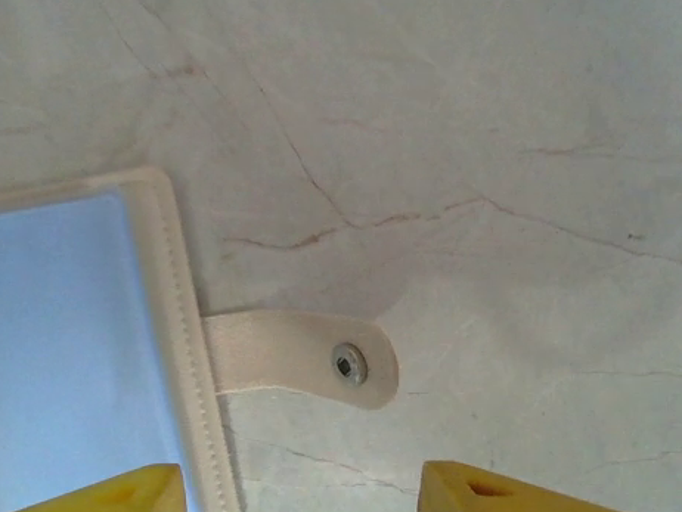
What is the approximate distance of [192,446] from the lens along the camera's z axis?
0.515ft

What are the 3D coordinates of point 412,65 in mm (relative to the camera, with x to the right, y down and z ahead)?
(18, -49, 152)

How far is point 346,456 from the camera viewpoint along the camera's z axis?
0.528 feet

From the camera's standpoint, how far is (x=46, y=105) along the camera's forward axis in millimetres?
146

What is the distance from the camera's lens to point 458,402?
162mm

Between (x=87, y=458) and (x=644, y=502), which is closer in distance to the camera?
(x=87, y=458)

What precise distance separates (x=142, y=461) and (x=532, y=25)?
6.08 inches

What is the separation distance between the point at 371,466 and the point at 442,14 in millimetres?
122

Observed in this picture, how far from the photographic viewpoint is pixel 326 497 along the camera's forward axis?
16.2 cm

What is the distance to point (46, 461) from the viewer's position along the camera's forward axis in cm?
14.6

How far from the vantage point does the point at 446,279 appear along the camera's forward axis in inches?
6.22

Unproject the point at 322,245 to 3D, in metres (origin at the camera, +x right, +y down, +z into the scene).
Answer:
(-0.005, -0.003, 0.155)

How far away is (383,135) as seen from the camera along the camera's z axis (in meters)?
0.15

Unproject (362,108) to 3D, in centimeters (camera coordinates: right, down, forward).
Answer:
(0.5, -3.8, 15.2)

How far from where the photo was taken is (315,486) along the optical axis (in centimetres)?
16.1

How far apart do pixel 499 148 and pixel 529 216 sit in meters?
0.02

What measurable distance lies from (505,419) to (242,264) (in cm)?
8.4

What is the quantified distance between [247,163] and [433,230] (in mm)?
52

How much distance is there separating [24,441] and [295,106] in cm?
11.4
